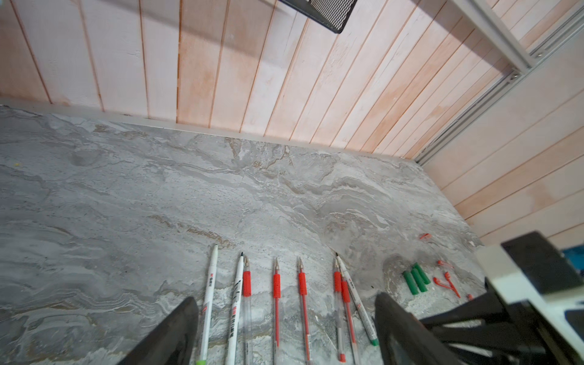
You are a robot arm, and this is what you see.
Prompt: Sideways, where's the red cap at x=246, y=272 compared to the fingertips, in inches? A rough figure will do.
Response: It's 2 in to the left.

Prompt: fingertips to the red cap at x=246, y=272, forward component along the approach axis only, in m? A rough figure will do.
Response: Something like 0.14 m.

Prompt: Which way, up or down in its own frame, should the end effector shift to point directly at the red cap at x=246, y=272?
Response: Shift down.

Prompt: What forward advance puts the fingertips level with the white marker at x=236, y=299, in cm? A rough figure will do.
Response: Estimated 11 cm.

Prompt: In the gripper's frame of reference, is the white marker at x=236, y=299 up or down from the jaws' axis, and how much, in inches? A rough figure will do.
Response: It's 6 in down.

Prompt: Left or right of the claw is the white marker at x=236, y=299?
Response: Should be left.

